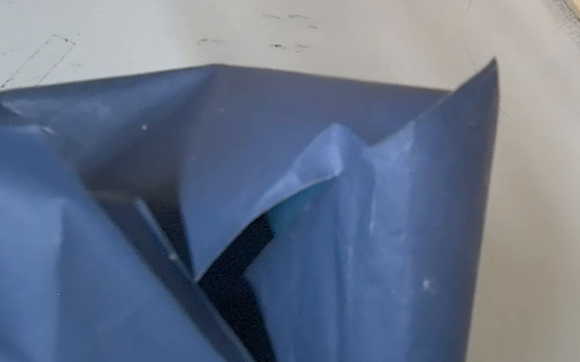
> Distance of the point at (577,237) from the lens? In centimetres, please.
30.1
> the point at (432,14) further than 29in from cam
Nope.
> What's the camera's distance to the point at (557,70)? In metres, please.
0.381
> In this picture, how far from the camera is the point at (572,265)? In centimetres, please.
28.9
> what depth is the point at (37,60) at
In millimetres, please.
322
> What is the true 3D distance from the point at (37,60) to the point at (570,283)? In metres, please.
0.329
